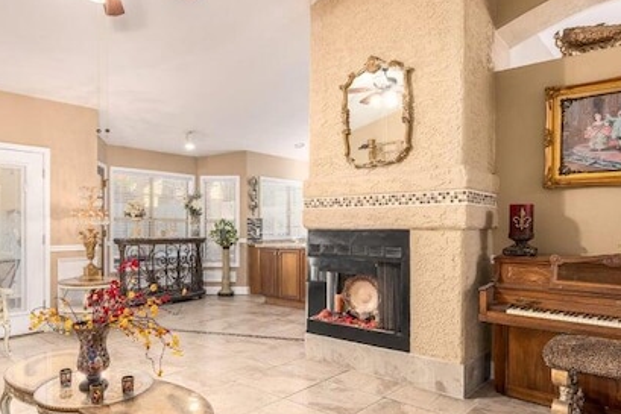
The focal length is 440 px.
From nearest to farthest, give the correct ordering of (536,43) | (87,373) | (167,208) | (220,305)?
(87,373) → (536,43) → (220,305) → (167,208)

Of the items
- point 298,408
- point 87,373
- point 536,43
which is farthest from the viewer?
point 536,43

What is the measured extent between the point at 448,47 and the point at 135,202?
18.3ft

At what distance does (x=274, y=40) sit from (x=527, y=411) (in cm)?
386

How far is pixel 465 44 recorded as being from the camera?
3.26 metres

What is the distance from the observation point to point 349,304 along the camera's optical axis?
3.89 m

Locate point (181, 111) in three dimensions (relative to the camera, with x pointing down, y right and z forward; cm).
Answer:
(-134, -183, 599)

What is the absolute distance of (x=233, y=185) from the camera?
8.05 metres

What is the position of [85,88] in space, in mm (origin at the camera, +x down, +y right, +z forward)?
(-1395, -2662, 4901)

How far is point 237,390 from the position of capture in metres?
3.17

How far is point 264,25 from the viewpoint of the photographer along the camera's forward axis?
424 centimetres

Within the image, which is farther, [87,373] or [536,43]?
[536,43]

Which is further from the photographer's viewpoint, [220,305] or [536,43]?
[220,305]

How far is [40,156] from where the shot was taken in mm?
4844

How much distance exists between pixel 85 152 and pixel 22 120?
800mm

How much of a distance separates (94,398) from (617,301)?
2937 mm

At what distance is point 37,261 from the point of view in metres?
4.79

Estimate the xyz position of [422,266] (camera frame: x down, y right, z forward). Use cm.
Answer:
(44, 81, 336)

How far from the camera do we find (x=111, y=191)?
280 inches

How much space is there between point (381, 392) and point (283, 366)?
0.93 m

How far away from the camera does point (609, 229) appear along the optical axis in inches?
131

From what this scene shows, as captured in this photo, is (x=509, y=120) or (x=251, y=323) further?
(x=251, y=323)

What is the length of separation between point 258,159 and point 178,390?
6.38 metres
